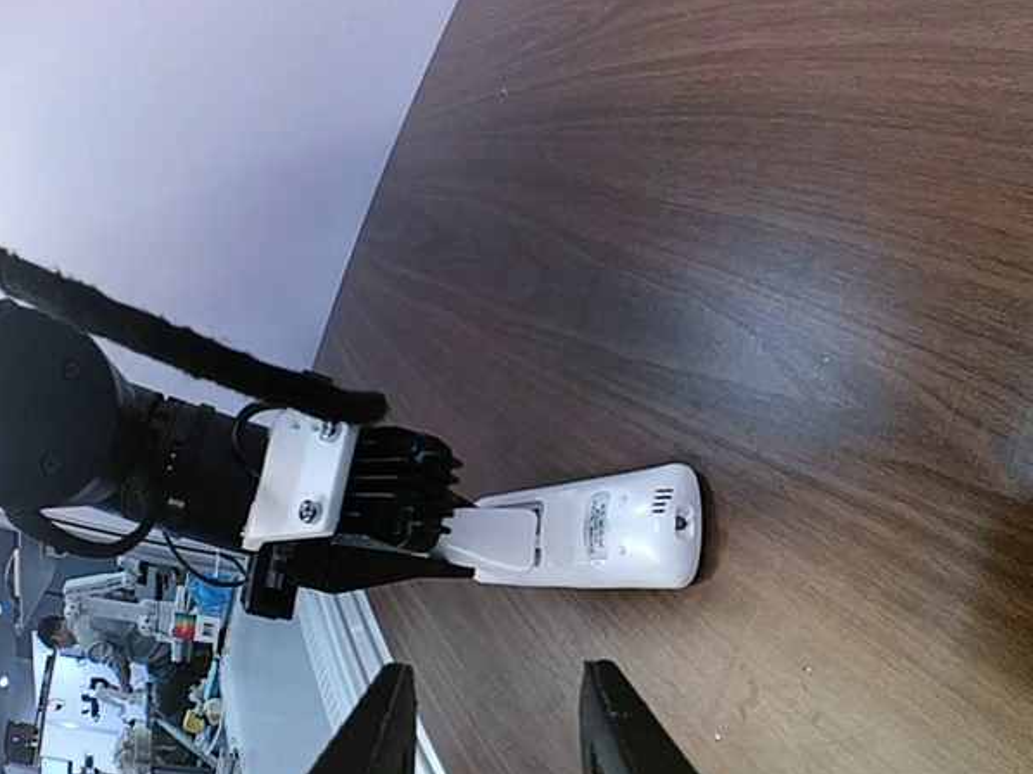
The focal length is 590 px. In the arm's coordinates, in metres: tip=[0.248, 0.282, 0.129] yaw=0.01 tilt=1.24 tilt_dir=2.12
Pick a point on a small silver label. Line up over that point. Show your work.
Small silver label: at (596, 526)
Spot straight below the gripper: (813, 655)
Gap right in the image ~ -0.067 m
Gap up in the image ~ 0.060 m
Image right, in the arm's axes = (cos(yaw), sin(yaw)) = (cos(0.01), sin(0.01)) = (1.000, 0.010)
Image up, in the arm's axes = (-sin(yaw), cos(yaw)) = (-0.010, 1.000)
Move = gap right * image right + gap up * image up = -0.067 * (1.000, 0.010) + 0.060 * (-0.010, 1.000) = (-0.068, 0.059) m
New position = tip + move = (0.248, 0.282) + (-0.068, 0.059) = (0.180, 0.341) m
Distance to move = sqrt((-0.068)**2 + 0.059**2) = 0.090 m
Lined up before moving (within 0.02 m)? 0.090 >= 0.02, so no
